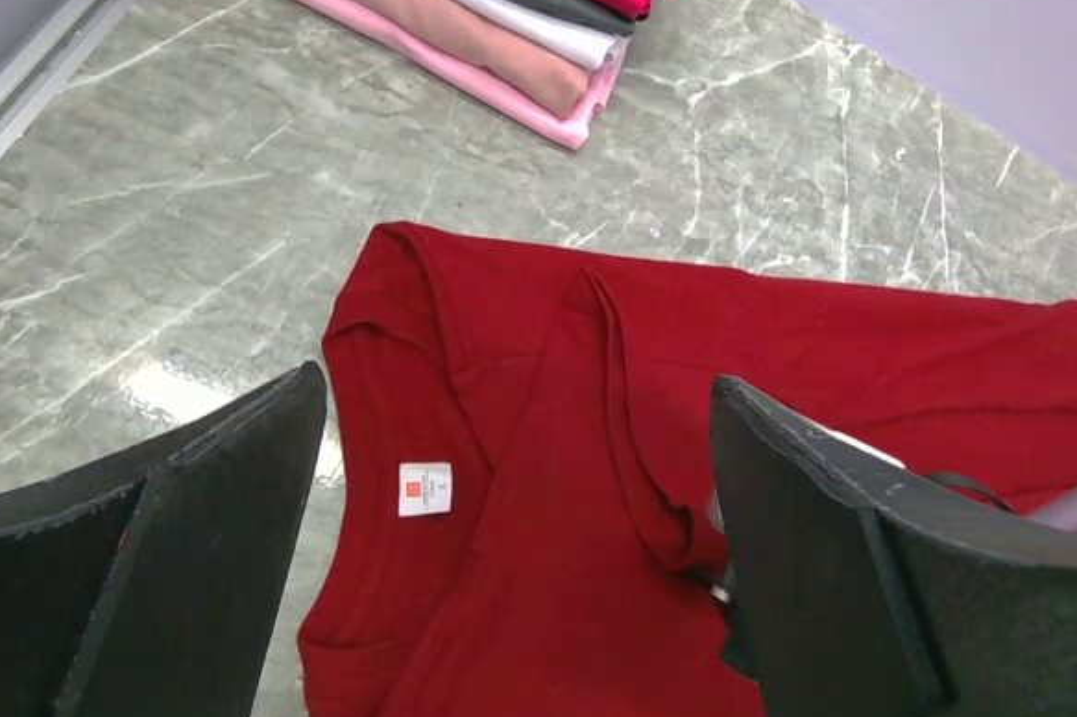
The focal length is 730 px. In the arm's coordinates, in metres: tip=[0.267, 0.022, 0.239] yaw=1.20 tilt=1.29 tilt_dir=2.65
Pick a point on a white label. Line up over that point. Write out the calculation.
White label: pixel (425, 483)
Spot straight below the gripper: (356, 501)
Error right in the image ≈ 0.032 m
Error up in the image ≈ 0.010 m
Image right, in the arm's axes = (cos(yaw), sin(yaw)) = (cos(1.20), sin(1.20)) = (0.362, 0.932)
Image up, in the arm's axes = (-sin(yaw), cos(yaw)) = (-0.932, 0.362)
Move = error right × image right + error up × image up = 0.032 × (0.362, 0.932) + 0.010 × (-0.932, 0.362) = (0.002, 0.033) m
Goal = tip + move = (0.267, 0.022) + (0.002, 0.033) = (0.269, 0.055) m
Distance to move = √(0.002² + 0.033²) = 0.033 m
Lined up before moving (within 0.02 m)? 0.033 ≥ 0.02, so no
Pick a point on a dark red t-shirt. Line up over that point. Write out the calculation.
Dark red t-shirt: pixel (532, 612)
Spot straight below the gripper: (356, 501)
Error right in the image ≈ 0.090 m
Error up in the image ≈ -0.049 m
Image right, in the arm's axes = (cos(yaw), sin(yaw)) = (cos(1.20), sin(1.20)) = (0.362, 0.932)
Image up, in the arm's axes = (-sin(yaw), cos(yaw)) = (-0.932, 0.362)
Move = error right × image right + error up × image up = 0.090 × (0.362, 0.932) + (-0.049) × (-0.932, 0.362) = (0.078, 0.066) m
Goal = tip + move = (0.267, 0.022) + (0.078, 0.066) = (0.345, 0.088) m
Distance to move = √(0.078² + 0.066²) = 0.102 m
Lined up before moving (within 0.02 m)? 0.102 ≥ 0.02, so no
